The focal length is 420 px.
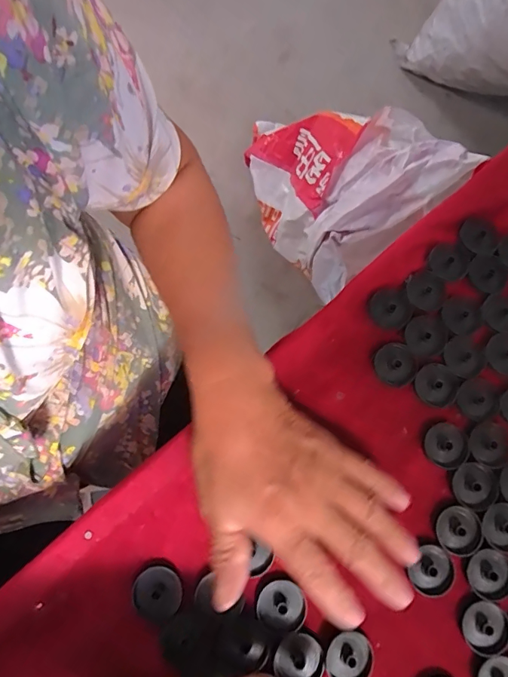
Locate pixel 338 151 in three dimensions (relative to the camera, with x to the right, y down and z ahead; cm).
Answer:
(14.8, -32.6, 73.9)

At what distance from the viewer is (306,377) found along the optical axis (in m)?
0.333

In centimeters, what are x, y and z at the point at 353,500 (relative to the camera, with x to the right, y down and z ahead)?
(6.4, 10.5, 27.3)

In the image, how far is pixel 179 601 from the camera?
29.3 cm

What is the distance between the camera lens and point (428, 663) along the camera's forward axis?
29.1 centimetres

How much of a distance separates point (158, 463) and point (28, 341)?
125 mm

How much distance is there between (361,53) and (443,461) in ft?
4.677

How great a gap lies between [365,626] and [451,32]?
1.308 metres

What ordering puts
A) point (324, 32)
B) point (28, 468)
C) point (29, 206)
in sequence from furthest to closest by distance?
point (324, 32) → point (28, 468) → point (29, 206)

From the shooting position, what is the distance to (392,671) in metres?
0.290

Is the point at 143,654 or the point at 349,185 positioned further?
the point at 349,185

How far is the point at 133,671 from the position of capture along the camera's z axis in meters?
0.283

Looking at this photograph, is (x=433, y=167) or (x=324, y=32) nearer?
(x=433, y=167)

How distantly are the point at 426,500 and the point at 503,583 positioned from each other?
0.072 meters

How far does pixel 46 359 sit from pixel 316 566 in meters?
0.218

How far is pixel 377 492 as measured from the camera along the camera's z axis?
0.282 meters

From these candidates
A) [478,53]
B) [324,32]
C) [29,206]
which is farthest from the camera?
[324,32]

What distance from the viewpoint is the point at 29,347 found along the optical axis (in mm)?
271

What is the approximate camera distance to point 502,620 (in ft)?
0.965

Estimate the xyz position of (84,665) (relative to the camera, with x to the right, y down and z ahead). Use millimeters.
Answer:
(-115, 221, 287)

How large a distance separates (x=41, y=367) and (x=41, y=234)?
9.2 cm

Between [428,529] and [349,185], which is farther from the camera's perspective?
[349,185]

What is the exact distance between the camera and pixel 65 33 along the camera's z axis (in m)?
0.200
